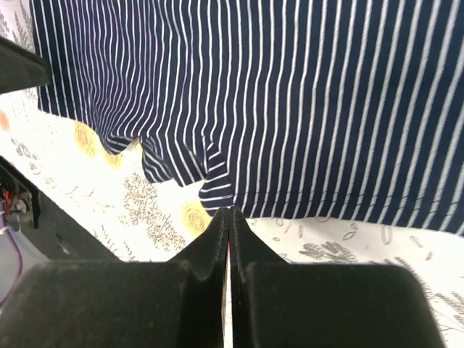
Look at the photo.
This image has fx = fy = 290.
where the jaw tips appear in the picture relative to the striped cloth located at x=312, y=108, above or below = below
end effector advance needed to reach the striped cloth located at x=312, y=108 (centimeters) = 4.3
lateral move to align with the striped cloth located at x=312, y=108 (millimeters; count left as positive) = -43
